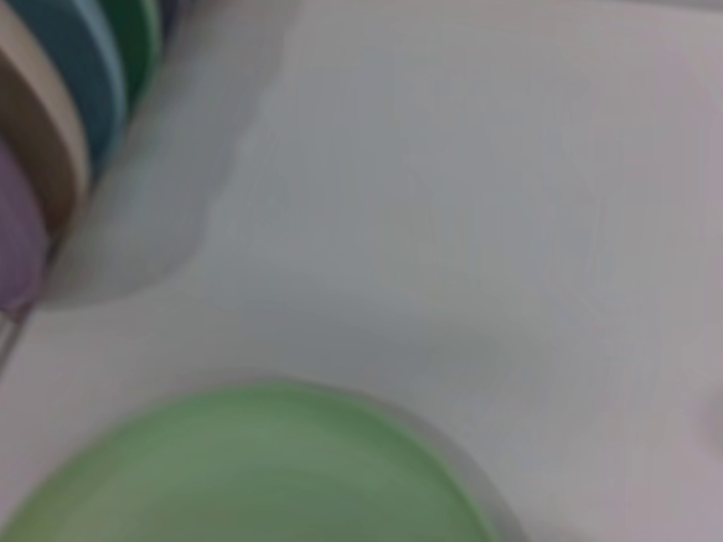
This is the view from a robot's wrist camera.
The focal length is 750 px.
range to the point at 320,159: 371mm
the plate located at 253,489 to the point at 102,206 dist: 171mm
the plate located at 253,489 camera range: 297mm
extra depth of the point at 308,9 over the point at 151,450: 120mm
measured depth of the point at 127,440: 309mm
the point at 76,413 z distance from camera: 332mm
farther one between the point at 397,376 and the point at 102,206: The point at 102,206
